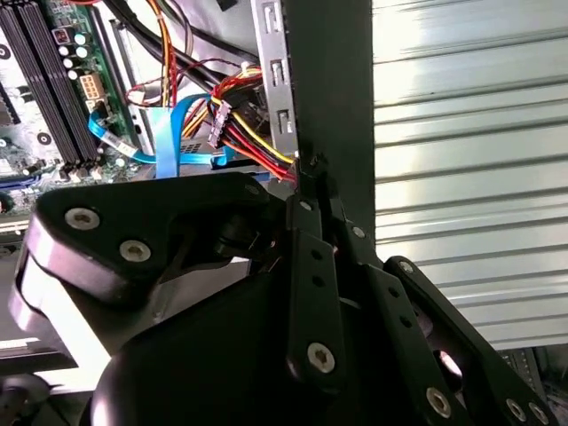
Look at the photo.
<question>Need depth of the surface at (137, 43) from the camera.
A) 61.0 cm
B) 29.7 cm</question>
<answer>B</answer>
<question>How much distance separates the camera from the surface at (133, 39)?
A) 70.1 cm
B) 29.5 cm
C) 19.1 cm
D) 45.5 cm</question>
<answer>B</answer>
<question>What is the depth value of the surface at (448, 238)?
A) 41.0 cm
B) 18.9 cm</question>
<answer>A</answer>
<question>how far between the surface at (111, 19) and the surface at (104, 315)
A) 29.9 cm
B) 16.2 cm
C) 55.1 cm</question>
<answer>A</answer>
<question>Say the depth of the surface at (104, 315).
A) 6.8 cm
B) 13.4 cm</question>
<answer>A</answer>
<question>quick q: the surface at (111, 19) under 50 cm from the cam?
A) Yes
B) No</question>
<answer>A</answer>
